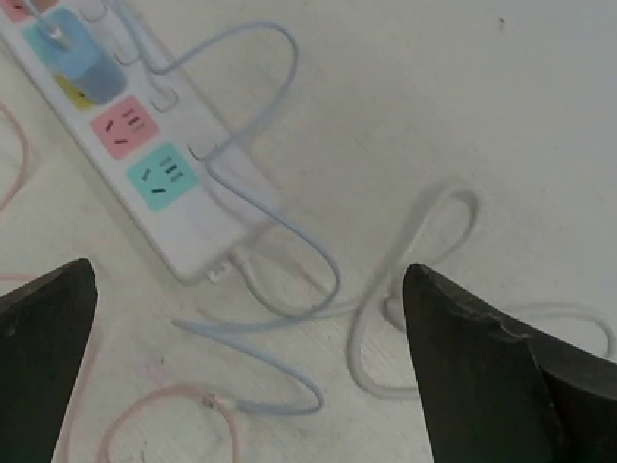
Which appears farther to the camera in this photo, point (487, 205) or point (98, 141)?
point (487, 205)

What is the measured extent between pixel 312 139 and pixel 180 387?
7.15 inches

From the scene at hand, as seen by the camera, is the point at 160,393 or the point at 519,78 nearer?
the point at 160,393

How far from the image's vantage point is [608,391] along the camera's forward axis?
73mm

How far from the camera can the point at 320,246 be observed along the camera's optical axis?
371 millimetres

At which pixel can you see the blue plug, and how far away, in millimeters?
(72, 52), 318 millimeters

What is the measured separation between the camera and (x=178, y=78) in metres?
0.365

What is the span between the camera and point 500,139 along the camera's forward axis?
1.289ft

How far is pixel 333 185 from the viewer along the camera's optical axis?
382 mm

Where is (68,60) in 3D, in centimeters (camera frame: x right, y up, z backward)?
(-13.8, 9.8, -31.7)

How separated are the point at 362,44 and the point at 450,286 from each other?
312mm

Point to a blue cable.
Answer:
(301, 238)

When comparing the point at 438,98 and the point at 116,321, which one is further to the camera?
the point at 438,98

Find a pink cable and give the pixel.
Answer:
[235, 452]

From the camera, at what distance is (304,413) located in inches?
13.81

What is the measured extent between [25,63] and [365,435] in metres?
0.321

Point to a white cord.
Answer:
(355, 345)

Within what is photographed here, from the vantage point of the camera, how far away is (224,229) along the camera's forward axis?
343 millimetres

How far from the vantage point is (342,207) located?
1.245ft

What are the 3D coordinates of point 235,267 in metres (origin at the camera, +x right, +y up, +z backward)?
(-0.047, -0.023, -0.368)

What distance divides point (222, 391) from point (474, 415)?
271 millimetres
